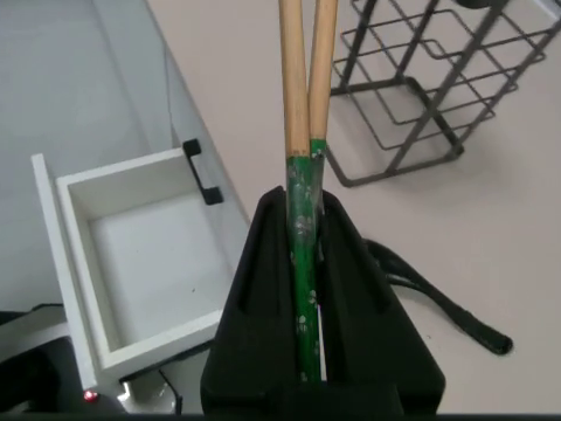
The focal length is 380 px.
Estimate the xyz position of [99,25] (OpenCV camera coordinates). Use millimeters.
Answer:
(-698, -716, 1440)

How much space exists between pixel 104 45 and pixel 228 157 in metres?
1.322

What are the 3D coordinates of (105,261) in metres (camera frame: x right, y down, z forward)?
(-0.326, 0.095, 0.699)

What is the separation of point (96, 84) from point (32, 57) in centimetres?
26.2

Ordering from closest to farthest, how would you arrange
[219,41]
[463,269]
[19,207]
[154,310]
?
[463,269] < [219,41] < [154,310] < [19,207]

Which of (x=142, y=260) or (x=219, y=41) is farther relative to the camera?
(x=142, y=260)

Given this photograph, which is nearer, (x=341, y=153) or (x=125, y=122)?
(x=341, y=153)

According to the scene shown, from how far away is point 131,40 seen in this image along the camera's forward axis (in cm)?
141.9

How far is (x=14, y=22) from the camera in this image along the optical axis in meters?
1.383

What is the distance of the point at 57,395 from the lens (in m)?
0.712

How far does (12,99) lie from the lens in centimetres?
122.2

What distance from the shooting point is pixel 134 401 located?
2.325ft

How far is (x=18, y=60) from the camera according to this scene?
1.302m

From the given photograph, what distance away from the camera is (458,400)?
30.4cm

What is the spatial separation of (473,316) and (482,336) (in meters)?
0.017

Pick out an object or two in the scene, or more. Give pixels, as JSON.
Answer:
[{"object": "chopsticks", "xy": [302, 105]}]

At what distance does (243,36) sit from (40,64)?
3.967 feet

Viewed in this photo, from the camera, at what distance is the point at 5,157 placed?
44.22 inches
